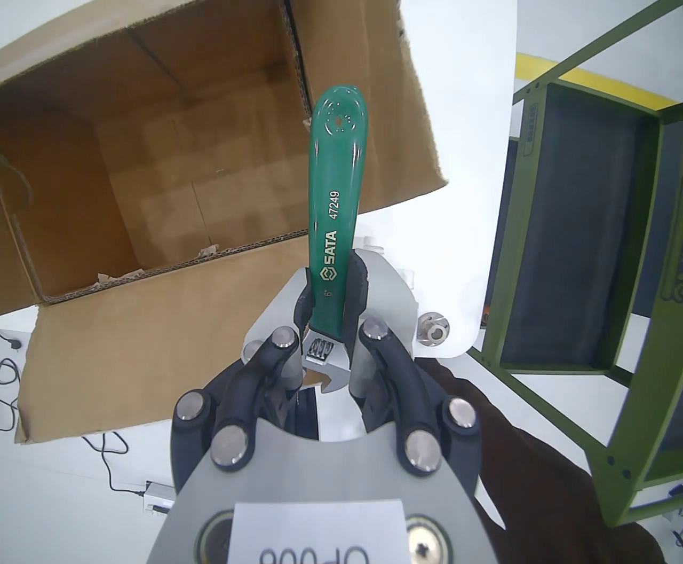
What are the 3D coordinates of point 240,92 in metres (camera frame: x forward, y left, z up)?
(0.350, 0.129, 0.253)

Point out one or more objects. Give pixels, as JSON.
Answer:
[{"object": "wrench", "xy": [338, 176]}]

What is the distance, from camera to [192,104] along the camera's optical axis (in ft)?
1.154

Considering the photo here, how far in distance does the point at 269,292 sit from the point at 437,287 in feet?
0.953

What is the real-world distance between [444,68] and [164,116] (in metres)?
0.410

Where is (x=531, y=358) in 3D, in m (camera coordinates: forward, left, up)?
(0.642, -0.529, -0.228)

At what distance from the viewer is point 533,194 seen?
0.570 metres

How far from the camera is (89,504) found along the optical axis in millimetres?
1120

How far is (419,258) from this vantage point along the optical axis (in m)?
0.391

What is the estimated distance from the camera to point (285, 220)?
0.378m

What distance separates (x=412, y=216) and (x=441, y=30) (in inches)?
10.57

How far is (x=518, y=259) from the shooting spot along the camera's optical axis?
0.545m

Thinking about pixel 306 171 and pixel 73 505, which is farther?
pixel 73 505

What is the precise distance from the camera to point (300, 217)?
0.378 m

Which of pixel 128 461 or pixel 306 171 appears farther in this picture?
pixel 128 461

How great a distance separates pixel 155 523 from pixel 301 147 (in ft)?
5.862

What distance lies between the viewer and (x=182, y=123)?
35.6 centimetres
